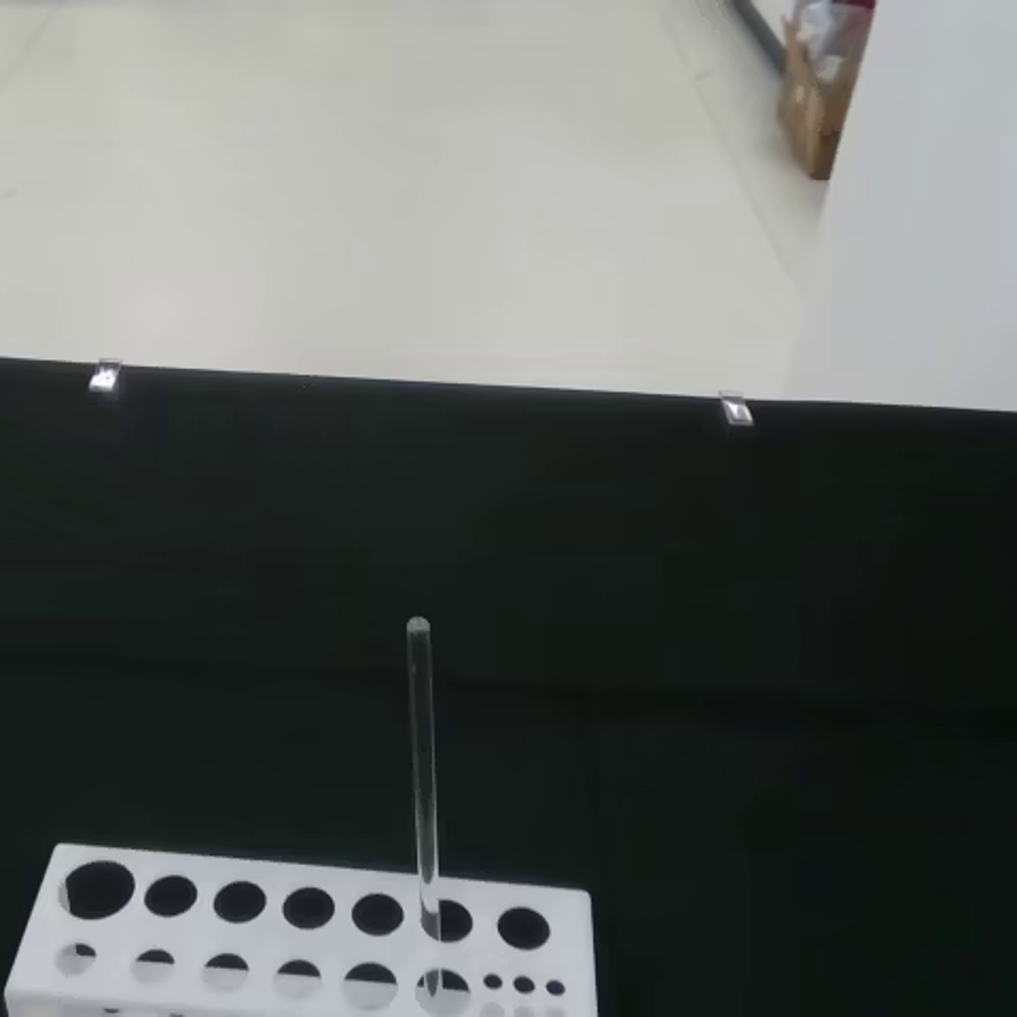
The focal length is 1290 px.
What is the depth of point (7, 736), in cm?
71.1
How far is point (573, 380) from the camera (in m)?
2.317
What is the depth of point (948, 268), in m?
1.363
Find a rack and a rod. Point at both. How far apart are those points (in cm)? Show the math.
Rack: at (304, 943), depth ≈ 51.9 cm
Rod: at (424, 784), depth ≈ 48.4 cm
Difference across the image ≈ 8.5 cm
Depth difference = 51.9 - 48.4 = 3.5 cm
Distance = √(difference across the image² + depth difference²) = √(8.5² + 3.5²) = 9.2 cm
